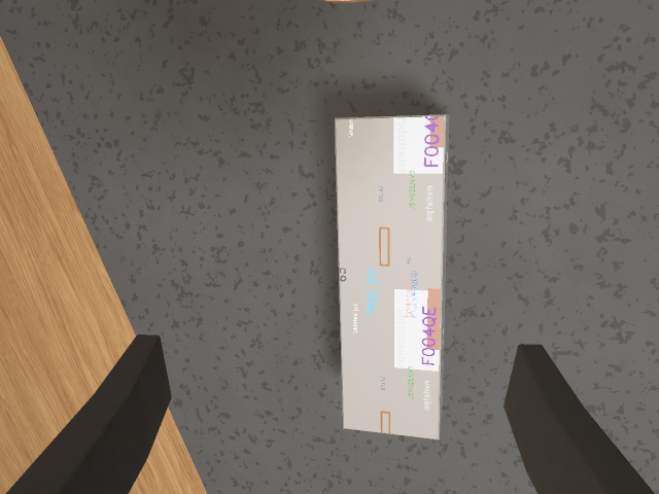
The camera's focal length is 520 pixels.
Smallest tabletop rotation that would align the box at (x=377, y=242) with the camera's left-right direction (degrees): 88
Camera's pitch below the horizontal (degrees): 70
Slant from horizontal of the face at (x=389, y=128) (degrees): 0
